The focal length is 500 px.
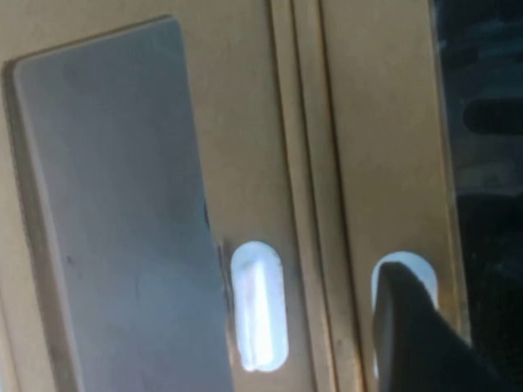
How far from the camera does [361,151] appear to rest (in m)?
0.13

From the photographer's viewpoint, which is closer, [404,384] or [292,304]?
[404,384]

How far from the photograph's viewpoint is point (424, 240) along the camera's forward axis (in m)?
0.12

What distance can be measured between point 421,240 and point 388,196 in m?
0.01

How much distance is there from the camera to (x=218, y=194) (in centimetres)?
14.6

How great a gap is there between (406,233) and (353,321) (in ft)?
0.09

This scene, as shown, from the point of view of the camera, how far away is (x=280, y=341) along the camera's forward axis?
143mm

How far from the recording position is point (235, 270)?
5.70 inches

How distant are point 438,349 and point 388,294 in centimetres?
2.9

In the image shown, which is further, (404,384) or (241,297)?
(241,297)

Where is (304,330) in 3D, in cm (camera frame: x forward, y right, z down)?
(14.1, 1.2, 3.8)

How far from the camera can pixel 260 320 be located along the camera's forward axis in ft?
0.47

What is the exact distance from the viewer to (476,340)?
11.7cm

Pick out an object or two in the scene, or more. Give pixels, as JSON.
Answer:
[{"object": "grey window", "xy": [121, 222]}]

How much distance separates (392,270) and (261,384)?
0.06m

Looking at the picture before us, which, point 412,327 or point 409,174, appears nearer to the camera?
point 412,327

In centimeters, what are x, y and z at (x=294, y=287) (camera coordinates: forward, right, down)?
(14.0, 0.9, 2.6)

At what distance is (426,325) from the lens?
85 millimetres
